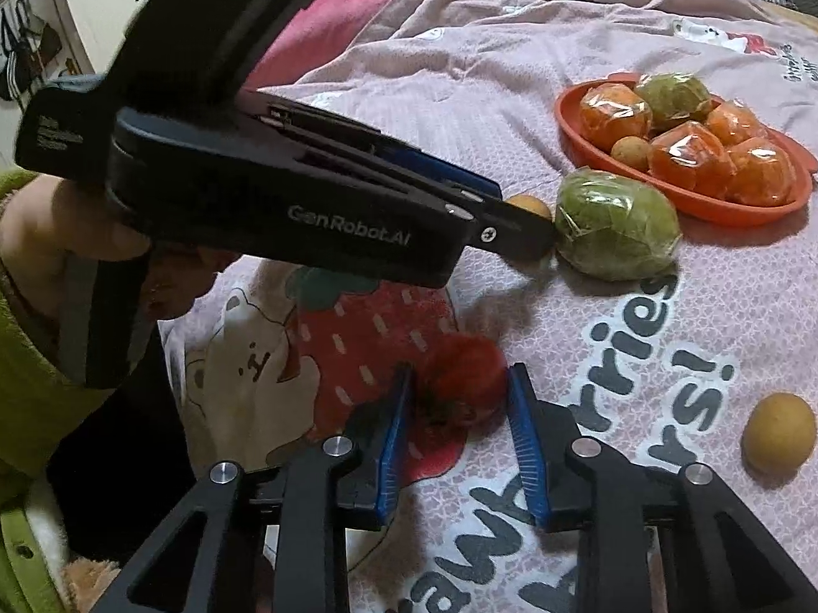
Question: Could you work out the distance between the small yellow-brown fruit at <539, 206> and the red tomato at <463, 374>?
Answer: 7.8cm

Question: Give me the width of the red tomato at <463, 374>, please.
Answer: 2.7cm

Question: which one is more distant the red tomato at <463, 374> or the small yellow-brown fruit at <539, 206>
Answer: The small yellow-brown fruit

Question: How much distance separates the camera from the small yellow-green round fruit at <628, 150>?
Answer: 17.0cm

